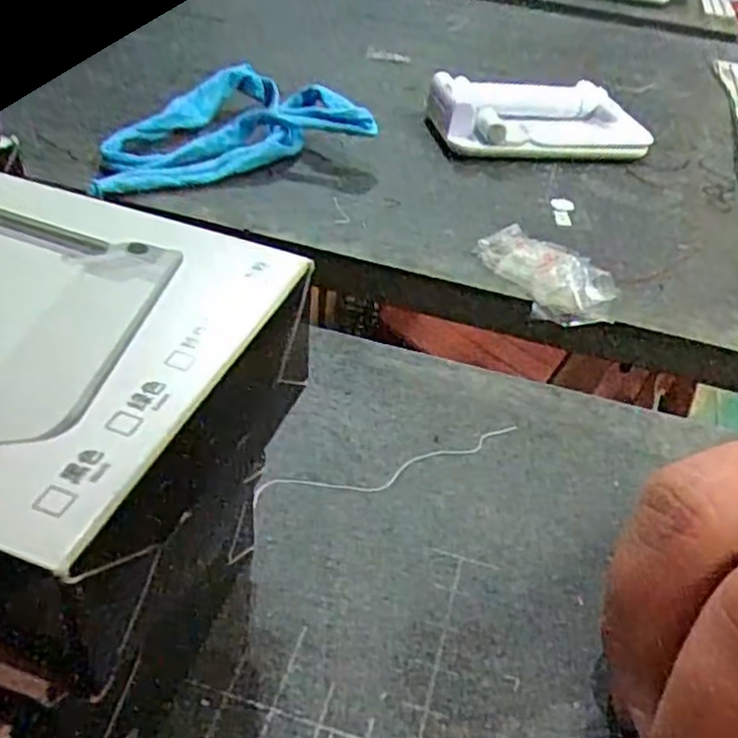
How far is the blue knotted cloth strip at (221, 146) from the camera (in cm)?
34.1
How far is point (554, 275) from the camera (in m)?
0.28
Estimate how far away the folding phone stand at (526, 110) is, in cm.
37.4
